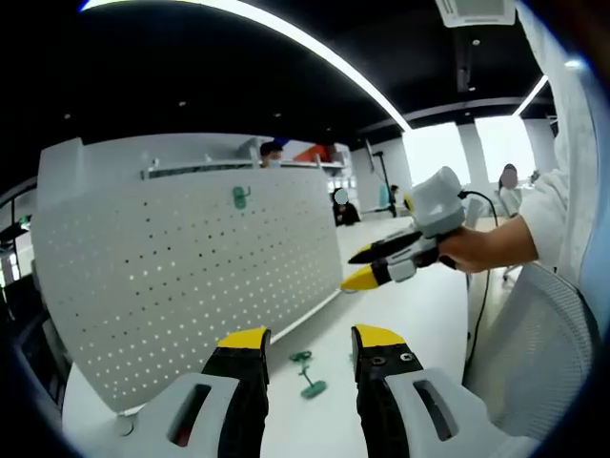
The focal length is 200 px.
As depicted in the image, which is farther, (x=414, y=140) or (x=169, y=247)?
(x=414, y=140)

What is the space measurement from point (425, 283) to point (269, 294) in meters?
0.43

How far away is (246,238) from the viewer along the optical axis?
383mm

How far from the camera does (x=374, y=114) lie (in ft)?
12.96

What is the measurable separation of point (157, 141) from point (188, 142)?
491mm

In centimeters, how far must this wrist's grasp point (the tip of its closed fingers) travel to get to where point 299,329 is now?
36.3

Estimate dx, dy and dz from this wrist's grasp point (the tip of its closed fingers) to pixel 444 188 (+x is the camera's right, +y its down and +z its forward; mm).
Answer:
(157, -101, 64)

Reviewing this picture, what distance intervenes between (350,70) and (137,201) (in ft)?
8.61

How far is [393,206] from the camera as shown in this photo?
223.2 centimetres

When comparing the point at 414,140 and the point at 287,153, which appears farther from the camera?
the point at 414,140

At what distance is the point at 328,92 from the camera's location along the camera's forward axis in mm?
2833

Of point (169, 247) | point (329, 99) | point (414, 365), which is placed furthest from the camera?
point (329, 99)

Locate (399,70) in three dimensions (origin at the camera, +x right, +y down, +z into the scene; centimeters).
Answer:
(153.9, -273.9, 231.0)

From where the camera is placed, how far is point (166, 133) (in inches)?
83.60

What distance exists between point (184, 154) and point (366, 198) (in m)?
4.45

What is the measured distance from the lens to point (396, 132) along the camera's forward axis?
15.450 feet

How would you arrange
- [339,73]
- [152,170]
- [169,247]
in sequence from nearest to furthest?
[169,247] → [152,170] → [339,73]

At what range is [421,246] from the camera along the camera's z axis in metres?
0.21

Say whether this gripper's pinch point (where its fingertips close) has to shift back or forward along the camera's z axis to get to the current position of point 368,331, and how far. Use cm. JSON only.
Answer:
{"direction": "back", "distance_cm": 3.3}

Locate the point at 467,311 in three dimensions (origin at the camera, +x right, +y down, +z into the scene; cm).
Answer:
(34.3, 16.8, 31.2)

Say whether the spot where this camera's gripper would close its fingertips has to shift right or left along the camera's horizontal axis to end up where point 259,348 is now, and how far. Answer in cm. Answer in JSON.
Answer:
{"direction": "left", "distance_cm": 2.0}

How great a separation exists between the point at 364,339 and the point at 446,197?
0.638 ft

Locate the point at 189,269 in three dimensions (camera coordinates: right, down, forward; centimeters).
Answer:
(-19.8, 6.0, 29.2)

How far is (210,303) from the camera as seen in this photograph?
313 mm

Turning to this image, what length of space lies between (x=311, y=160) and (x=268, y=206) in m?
4.26

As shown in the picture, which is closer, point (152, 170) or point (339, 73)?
point (152, 170)

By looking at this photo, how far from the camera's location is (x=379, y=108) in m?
3.71
